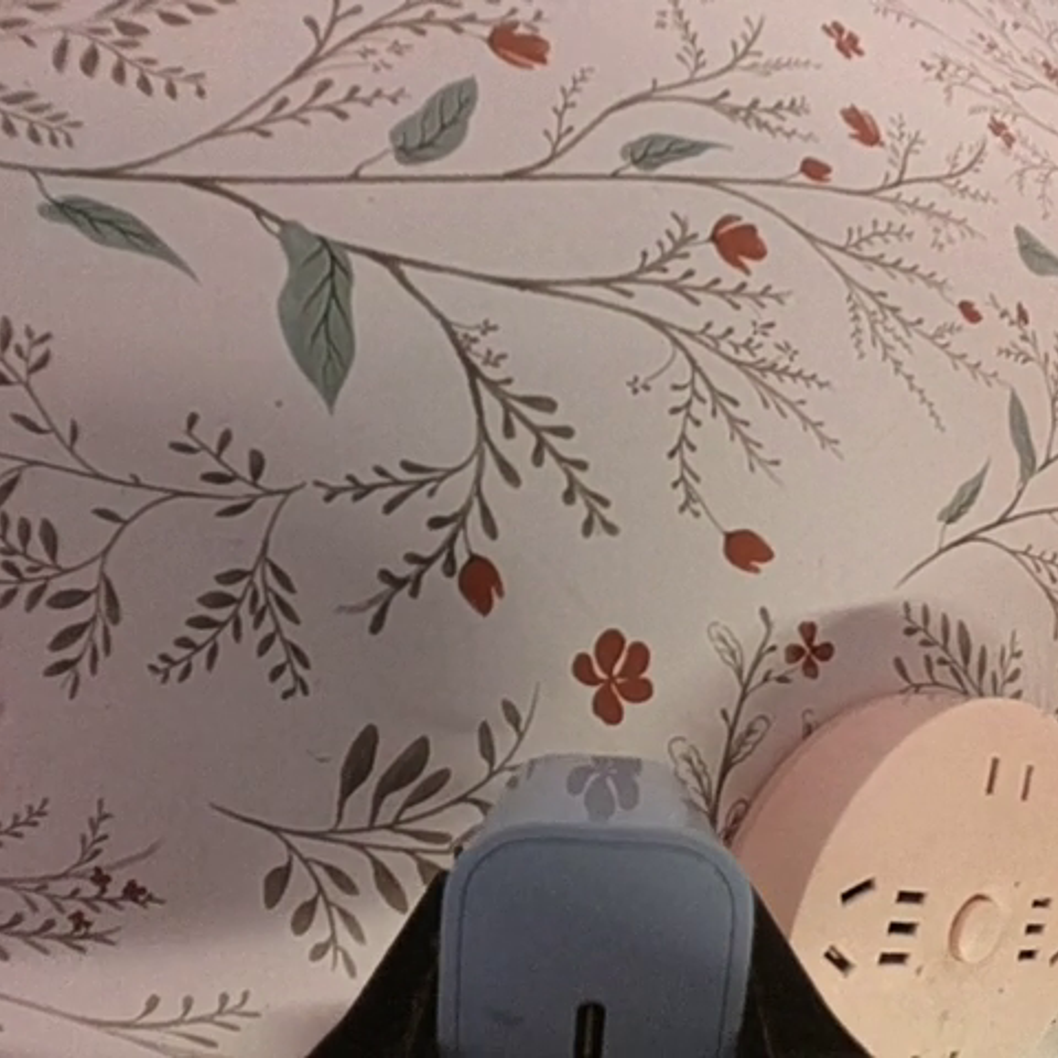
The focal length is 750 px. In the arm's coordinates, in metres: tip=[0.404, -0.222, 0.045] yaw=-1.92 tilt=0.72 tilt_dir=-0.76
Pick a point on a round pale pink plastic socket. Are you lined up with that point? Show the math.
Round pale pink plastic socket: at (937, 884)
Spot straight below the gripper: (515, 839)
Gap right in the image ≈ 0.077 m
Gap up in the image ≈ -0.013 m
Image right, in the arm's axes = (cos(yaw), sin(yaw)) = (cos(-1.92), sin(-1.92)) = (-0.342, -0.940)
Image up, in the arm's axes = (-sin(yaw), cos(yaw)) = (0.940, -0.342)
Move = gap right × image right + gap up × image up = 0.077 × (-0.342, -0.940) + (-0.013) × (0.940, -0.342) = (-0.039, -0.068) m
Goal = tip + move = (0.404, -0.222) + (-0.039, -0.068) = (0.365, -0.290) m
Length of the move = √((-0.039)² + (-0.068)²) = 0.078 m
Lined up (within 0.02 m)? 0.078 ≥ 0.02, so no
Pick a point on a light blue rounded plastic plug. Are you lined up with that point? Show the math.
Light blue rounded plastic plug: at (591, 915)
Spot straight below the gripper: (515, 839)
Gap right in the image ≈ -0.012 m, ignoring height (the point only appears right of the landing spot because of the viewpoint)
Gap up in the image ≈ 0.010 m, ignoring height (the point only appears below the landing spot because of the viewpoint)
Image right, in the arm's axes = (cos(yaw), sin(yaw)) = (cos(-1.92), sin(-1.92)) = (-0.342, -0.940)
Image up, in the arm's axes = (-sin(yaw), cos(yaw)) = (0.940, -0.342)
Move = gap right × image right + gap up × image up = -0.012 × (-0.342, -0.940) + 0.010 × (0.940, -0.342) = (0.014, 0.008) m
Goal = tip + move = (0.404, -0.222) + (0.014, 0.008) = (0.418, -0.214) m
Length of the move = √(0.014² + 0.008²) = 0.016 m
Lined up (within 0.02 m)? 0.016 < 0.02, so yes
